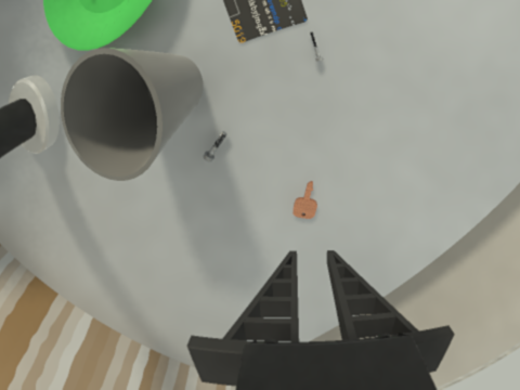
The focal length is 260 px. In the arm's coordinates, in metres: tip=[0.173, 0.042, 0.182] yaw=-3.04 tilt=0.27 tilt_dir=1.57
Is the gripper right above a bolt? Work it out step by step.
Bolt: at (215, 147)
Spot straight below the gripper: (308, 176)
Error right in the image ≈ -0.079 m
Error up in the image ≈ 0.031 m
Image right, in the arm's axes = (cos(yaw), sin(yaw)) = (cos(-3.04), sin(-3.04)) = (-0.995, -0.101)
Image up, in the arm's axes = (-sin(yaw), cos(yaw)) = (0.101, -0.995)
Move = error right × image right + error up × image up = -0.079 × (-0.995, -0.101) + 0.031 × (0.101, -0.995) = (0.082, -0.023) m
New position = tip + move = (0.173, 0.042) + (0.082, -0.023) = (0.255, 0.019) m
Distance to move = √(0.082² + (-0.023)²) = 0.085 m
Lined up (within 0.02 m)? 0.085 ≥ 0.02, so no
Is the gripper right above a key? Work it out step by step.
Key: at (306, 204)
Spot straight below the gripper: (308, 176)
Error right in the image ≈ -0.002 m
Error up in the image ≈ -0.027 m
Image right, in the arm's axes = (cos(yaw), sin(yaw)) = (cos(-3.04), sin(-3.04)) = (-0.995, -0.101)
Image up, in the arm's axes = (-sin(yaw), cos(yaw)) = (0.101, -0.995)
Move = error right × image right + error up × image up = -0.002 × (-0.995, -0.101) + (-0.027) × (0.101, -0.995) = (-0.001, 0.027) m
New position = tip + move = (0.173, 0.042) + (-0.001, 0.027) = (0.172, 0.069) m
Distance to move = √((-0.001)² + 0.027²) = 0.027 m
Lined up (within 0.02 m)? 0.027 ≥ 0.02, so no
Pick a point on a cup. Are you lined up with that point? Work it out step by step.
Cup: at (126, 107)
Spot straight below the gripper: (308, 176)
Error right in the image ≈ -0.139 m
Error up in the image ≈ 0.078 m
Image right, in the arm's axes = (cos(yaw), sin(yaw)) = (cos(-3.04), sin(-3.04)) = (-0.995, -0.101)
Image up, in the arm's axes = (-sin(yaw), cos(yaw)) = (0.101, -0.995)
Move = error right × image right + error up × image up = -0.139 × (-0.995, -0.101) + 0.078 × (0.101, -0.995) = (0.146, -0.064) m
New position = tip + move = (0.173, 0.042) + (0.146, -0.064) = (0.319, -0.022) m
Distance to move = √(0.146² + (-0.064)²) = 0.159 m
Lined up (within 0.02 m)? 0.159 ≥ 0.02, so no
